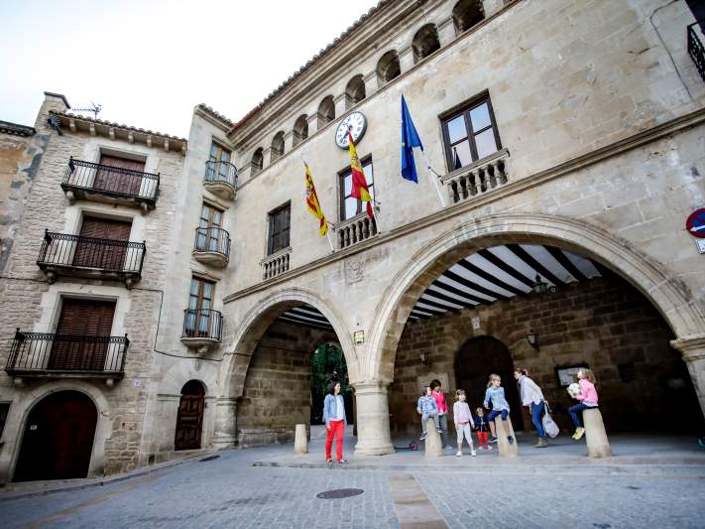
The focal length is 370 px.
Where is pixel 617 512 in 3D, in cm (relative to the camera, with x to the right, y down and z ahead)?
(229, 214, 315)

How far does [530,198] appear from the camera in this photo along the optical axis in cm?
656

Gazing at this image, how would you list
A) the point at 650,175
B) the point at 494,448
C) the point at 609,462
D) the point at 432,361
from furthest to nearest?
the point at 432,361 > the point at 494,448 > the point at 650,175 > the point at 609,462

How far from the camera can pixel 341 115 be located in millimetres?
11075

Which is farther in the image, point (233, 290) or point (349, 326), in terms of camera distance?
point (233, 290)

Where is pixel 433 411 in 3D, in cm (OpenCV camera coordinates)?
(162, 291, 727)

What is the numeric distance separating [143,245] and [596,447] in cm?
1239

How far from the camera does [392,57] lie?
1056 centimetres

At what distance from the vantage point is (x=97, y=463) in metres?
9.58

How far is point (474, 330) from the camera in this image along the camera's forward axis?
11.4 metres

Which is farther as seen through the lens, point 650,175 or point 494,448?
point 494,448

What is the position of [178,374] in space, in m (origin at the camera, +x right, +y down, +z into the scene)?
(-5.18, 3.29, 11.07)

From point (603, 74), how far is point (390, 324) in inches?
237

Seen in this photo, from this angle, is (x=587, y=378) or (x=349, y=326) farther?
(x=349, y=326)

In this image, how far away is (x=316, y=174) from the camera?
11.2m

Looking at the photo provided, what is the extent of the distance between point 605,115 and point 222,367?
38.3 ft

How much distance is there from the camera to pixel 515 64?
7.57 m

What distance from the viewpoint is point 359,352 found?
26.7 ft

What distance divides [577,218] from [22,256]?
14.0 meters

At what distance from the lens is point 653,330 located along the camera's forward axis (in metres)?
8.66

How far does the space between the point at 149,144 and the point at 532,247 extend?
12.9m

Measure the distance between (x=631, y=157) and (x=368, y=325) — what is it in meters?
5.62

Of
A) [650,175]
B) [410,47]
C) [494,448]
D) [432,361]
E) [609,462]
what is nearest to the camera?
[609,462]
